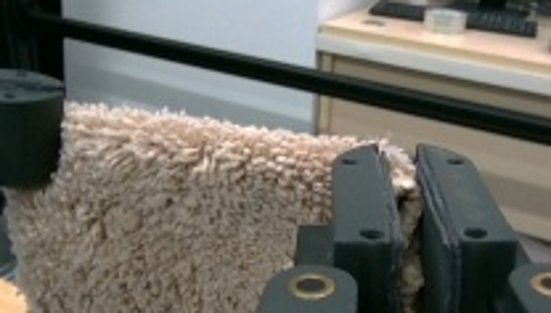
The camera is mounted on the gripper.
The camera's distance to the spot at pixel 525,184 is greater than its distance to the spot at pixel 205,226 by 1148 millimeters.
The spot at pixel 165,277 lies at roughly 139 millimeters from the camera.
The estimated depth of the spot at pixel 88,38 from the camera is 1396 millimeters.
Of the spot at pixel 255,171 and the spot at pixel 205,94, nearest the camera position is the spot at pixel 255,171.
The camera is separated from the spot at pixel 327,285 by 69 millimeters.
Going straight from the spot at pixel 525,184 to the spot at pixel 205,226 covers 1295 millimeters.
